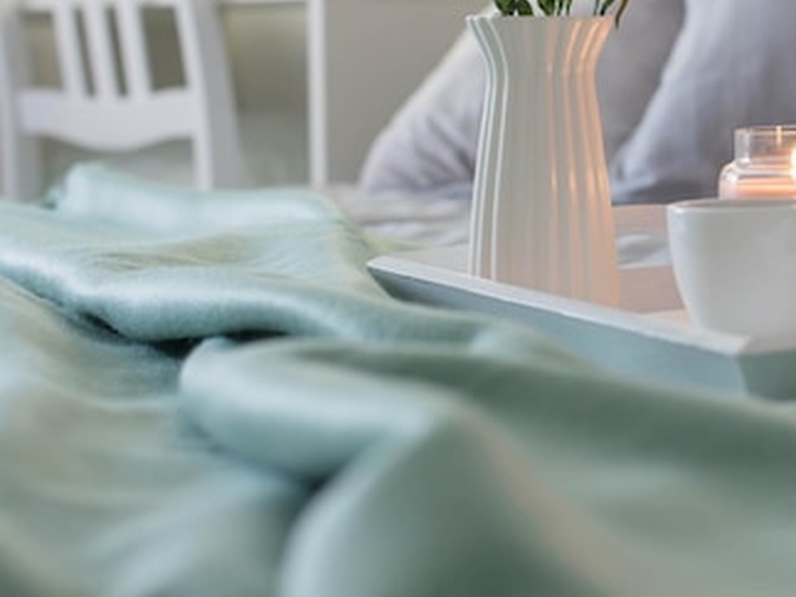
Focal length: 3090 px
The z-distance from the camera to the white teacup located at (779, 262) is 5.2 feet.
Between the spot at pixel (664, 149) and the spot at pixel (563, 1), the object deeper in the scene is the spot at pixel (664, 149).
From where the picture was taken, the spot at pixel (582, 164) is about 5.8 feet away.
